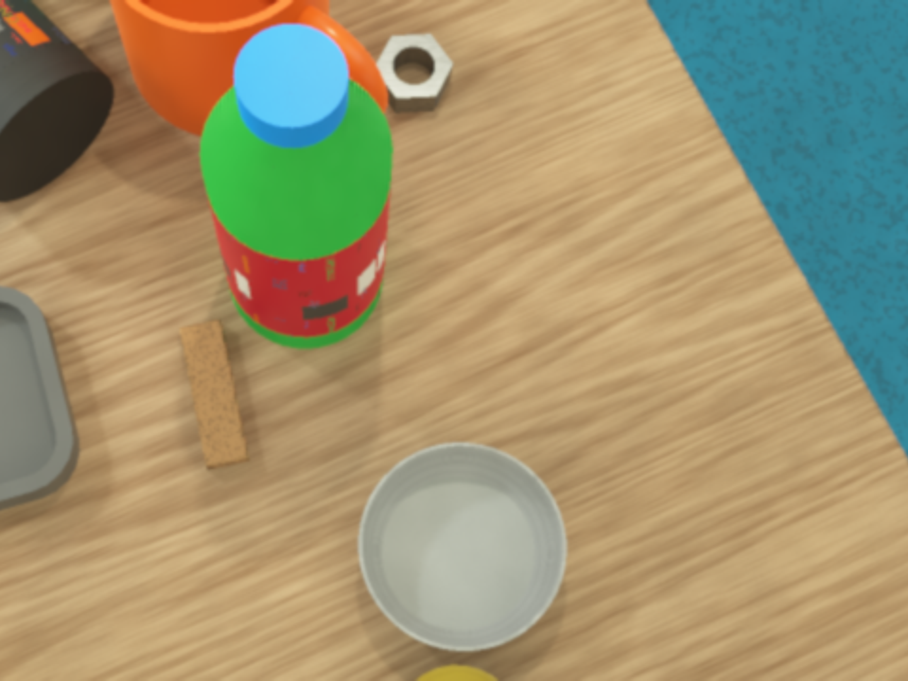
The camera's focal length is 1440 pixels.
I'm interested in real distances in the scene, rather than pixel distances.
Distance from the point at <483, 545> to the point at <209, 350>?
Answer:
11.9cm
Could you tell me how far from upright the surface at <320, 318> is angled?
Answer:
0 degrees
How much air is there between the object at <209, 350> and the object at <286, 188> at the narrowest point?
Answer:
0.7cm
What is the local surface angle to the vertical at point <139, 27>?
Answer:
0 degrees
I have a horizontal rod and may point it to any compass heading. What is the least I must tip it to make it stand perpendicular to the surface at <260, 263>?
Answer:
0 degrees
